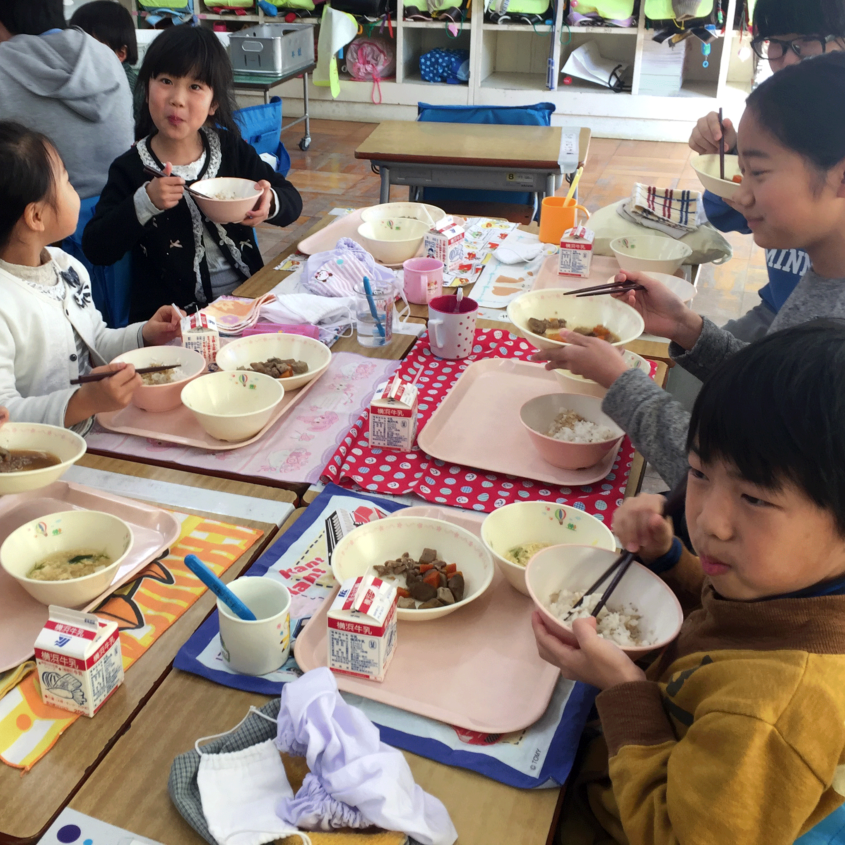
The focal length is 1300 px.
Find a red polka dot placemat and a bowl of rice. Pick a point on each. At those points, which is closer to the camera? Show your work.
Red polka dot placemat: pixel (458, 476), depth ≈ 132.4 cm
Bowl of rice: pixel (621, 613), depth ≈ 108.8 cm
Compare the depths: 108.8 < 132.4
Answer: bowl of rice
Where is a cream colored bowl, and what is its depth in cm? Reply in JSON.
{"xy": [573, 316], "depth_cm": 163.0}
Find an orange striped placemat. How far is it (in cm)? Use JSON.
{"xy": [25, 702], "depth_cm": 102.1}
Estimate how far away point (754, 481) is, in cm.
92.5
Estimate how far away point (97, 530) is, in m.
1.179
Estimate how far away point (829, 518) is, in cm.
91.5
